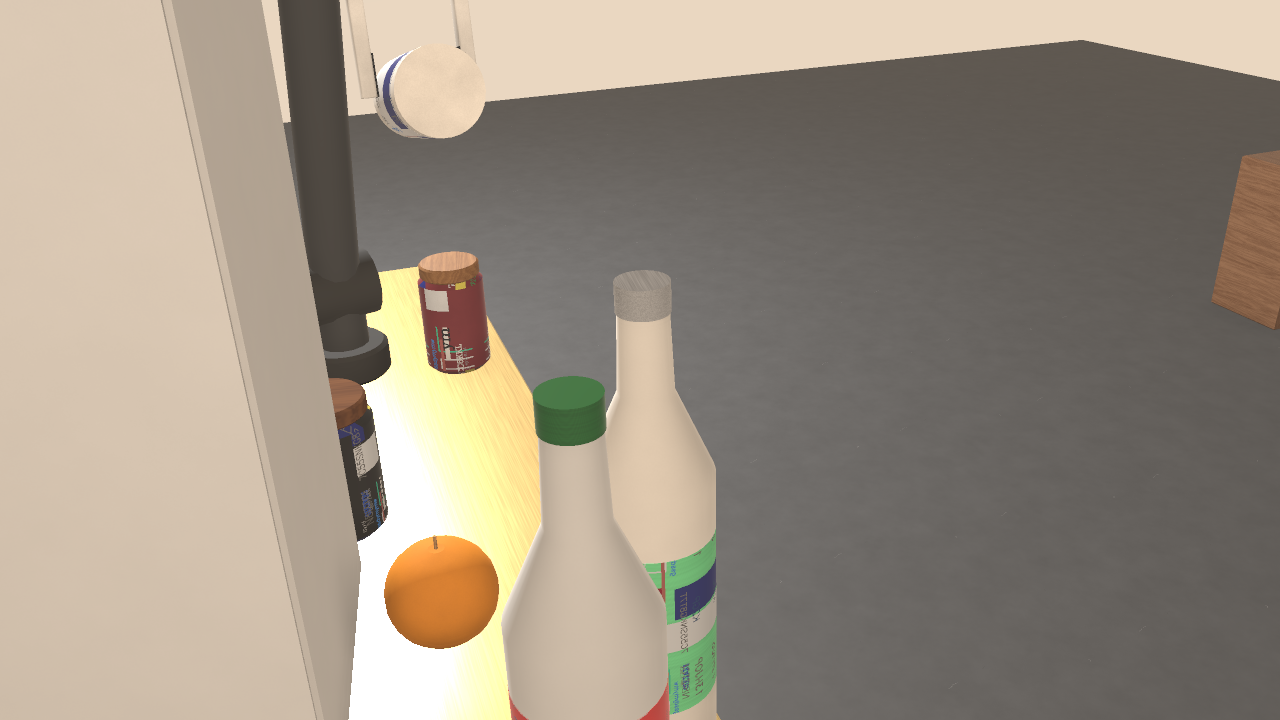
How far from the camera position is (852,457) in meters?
2.118

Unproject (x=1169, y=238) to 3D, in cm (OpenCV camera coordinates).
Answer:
(157.7, -36.2, 318.7)

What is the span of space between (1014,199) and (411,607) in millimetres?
3263

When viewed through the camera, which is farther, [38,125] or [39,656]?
[39,656]

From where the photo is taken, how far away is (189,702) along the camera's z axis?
0.578 meters

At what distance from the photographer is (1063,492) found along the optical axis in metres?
1.982

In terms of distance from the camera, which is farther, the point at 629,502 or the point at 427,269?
the point at 427,269

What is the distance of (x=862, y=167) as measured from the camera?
13.062 ft

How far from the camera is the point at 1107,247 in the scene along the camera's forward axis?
3136 mm

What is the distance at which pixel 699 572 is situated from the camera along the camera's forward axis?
23.66 inches

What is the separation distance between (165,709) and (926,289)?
2.560 m

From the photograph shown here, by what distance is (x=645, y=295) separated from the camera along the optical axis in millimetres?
541

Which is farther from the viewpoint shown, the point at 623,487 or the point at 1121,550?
the point at 1121,550

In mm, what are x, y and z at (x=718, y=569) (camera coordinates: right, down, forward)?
(132, 353, 1805)

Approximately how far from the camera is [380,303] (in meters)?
1.124

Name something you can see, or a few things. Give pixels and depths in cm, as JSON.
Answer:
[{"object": "jar", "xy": [453, 312], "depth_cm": 111.0}]

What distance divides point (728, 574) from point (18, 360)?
1424 mm

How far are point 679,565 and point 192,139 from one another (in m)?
0.325
